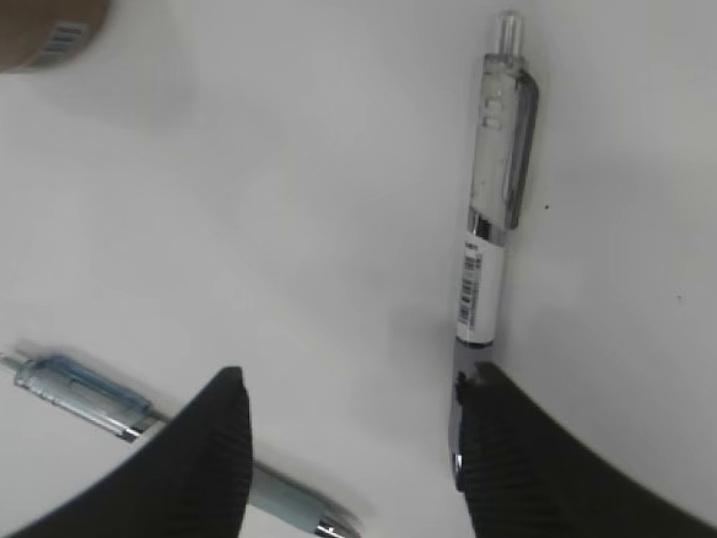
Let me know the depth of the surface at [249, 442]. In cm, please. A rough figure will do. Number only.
12
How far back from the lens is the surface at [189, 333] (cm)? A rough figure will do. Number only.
21
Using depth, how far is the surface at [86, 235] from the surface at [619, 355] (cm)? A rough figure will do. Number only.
18
